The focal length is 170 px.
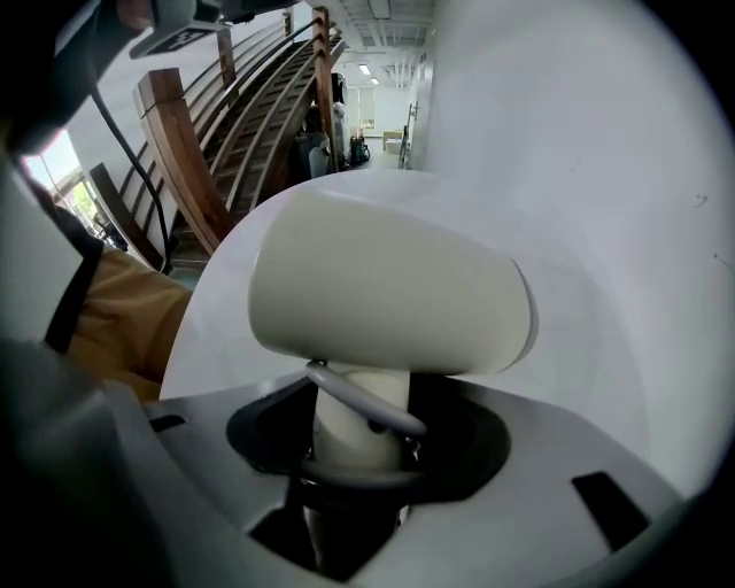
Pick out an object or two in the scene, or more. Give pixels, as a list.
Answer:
- wooden stair railing [185,128]
- handle [354,428]
- barrel [391,293]

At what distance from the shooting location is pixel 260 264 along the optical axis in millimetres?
52
